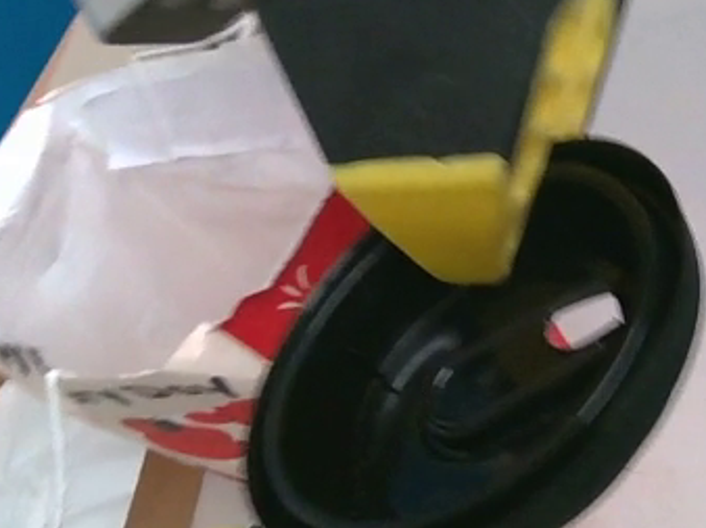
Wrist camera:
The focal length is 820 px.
### How far is the spot at pixel (397, 24) located from the spot at pixel (688, 414)?
[a] 74.8 centimeters
[b] 16.5 centimeters
[c] 159.6 centimeters
[d] 35.1 centimeters
[d]

### Estimate the distance between the camera and the spot at pixel (343, 220).
[a] 27.4 centimeters
[b] 13.2 centimeters
[a]

### For my depth test, please say which of the spot at pixel (189, 147) and the spot at pixel (544, 67) is the farther object.
[a] the spot at pixel (189, 147)
[b] the spot at pixel (544, 67)
[a]

### Could you estimate how far the spot at pixel (688, 414) is from the camera?
[a] 184.0 centimeters
[b] 88.0 centimeters
[c] 20.1 centimeters
[d] 42.1 centimeters
[d]

### Guess how far the spot at pixel (322, 213) is from the lens.
[a] 27.8 centimeters
[b] 12.9 centimeters
[a]

### From the camera's point of view, which is nearer: the spot at pixel (397, 24) or the spot at pixel (251, 349)?
[a] the spot at pixel (397, 24)
[b] the spot at pixel (251, 349)
[a]

